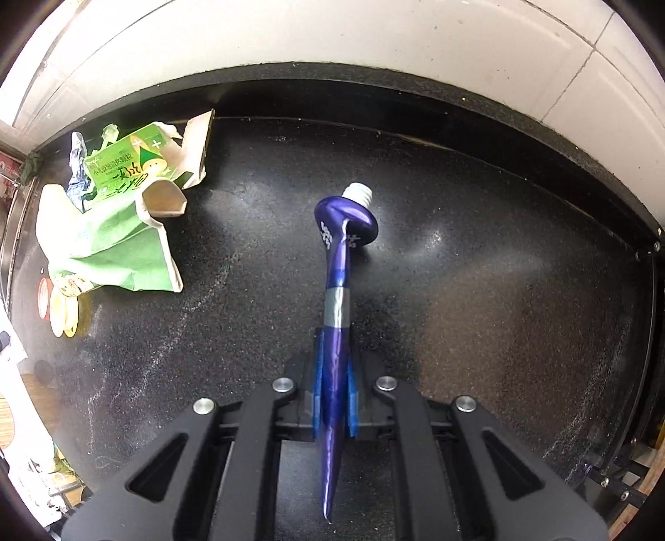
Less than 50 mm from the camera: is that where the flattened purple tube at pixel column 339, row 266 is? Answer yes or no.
No
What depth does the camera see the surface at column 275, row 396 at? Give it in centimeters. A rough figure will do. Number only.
7
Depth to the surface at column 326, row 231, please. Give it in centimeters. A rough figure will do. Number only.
10
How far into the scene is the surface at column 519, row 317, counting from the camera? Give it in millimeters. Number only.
121
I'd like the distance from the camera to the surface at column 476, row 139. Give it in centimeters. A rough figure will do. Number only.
13
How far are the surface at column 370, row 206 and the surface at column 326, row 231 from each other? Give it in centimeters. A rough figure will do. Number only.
5
